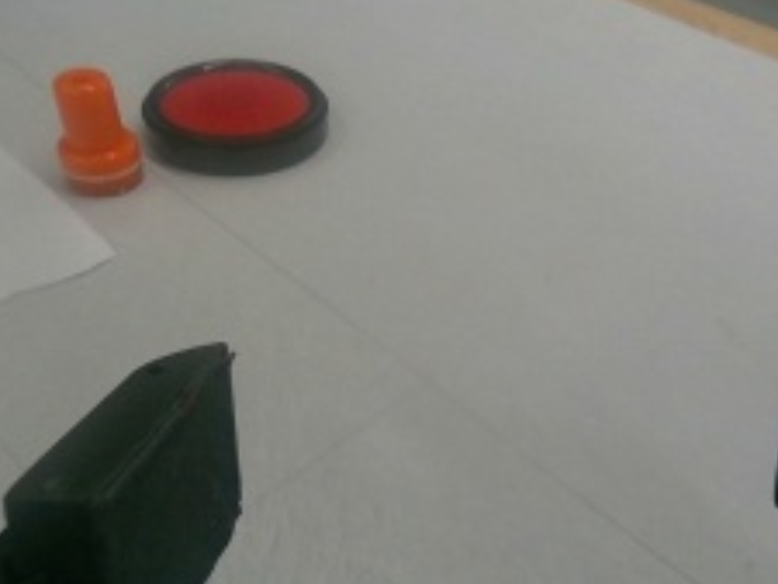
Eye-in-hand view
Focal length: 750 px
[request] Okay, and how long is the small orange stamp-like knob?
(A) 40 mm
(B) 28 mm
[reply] (A) 40 mm
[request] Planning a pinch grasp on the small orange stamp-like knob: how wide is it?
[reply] 19 mm
